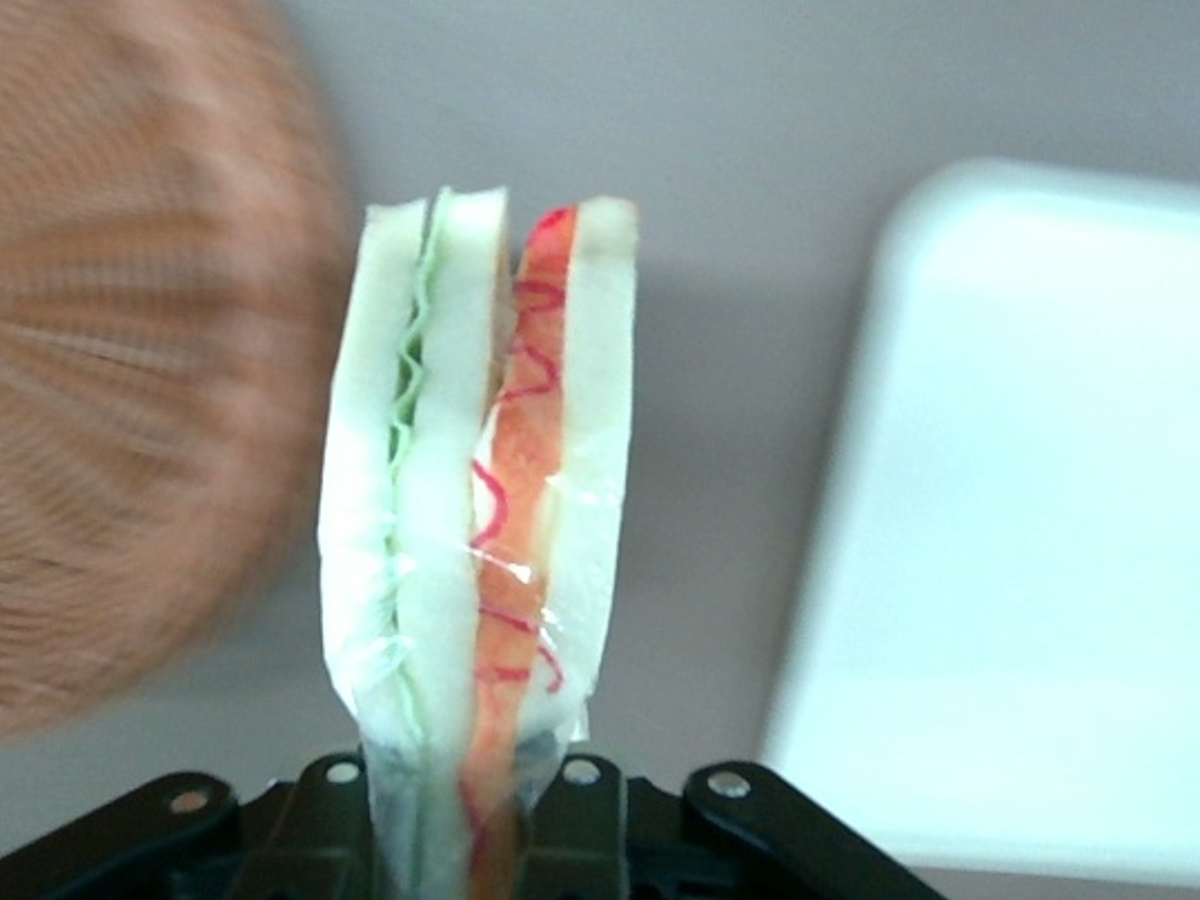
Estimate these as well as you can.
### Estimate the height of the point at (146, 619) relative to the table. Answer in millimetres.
43 mm

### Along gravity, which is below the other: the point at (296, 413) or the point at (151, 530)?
the point at (151, 530)

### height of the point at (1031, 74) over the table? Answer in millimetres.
0 mm

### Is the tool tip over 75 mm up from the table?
yep

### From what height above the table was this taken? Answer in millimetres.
282 mm

